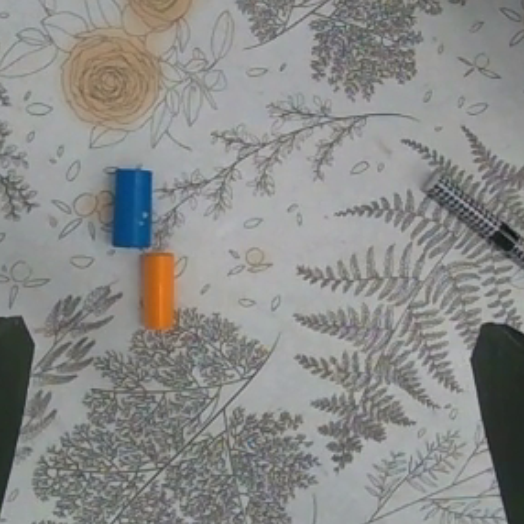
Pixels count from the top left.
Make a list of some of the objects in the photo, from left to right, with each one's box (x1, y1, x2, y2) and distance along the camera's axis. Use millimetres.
blue cylinder: [112, 169, 154, 249], 308 mm
orange cylinder: [141, 251, 176, 330], 315 mm

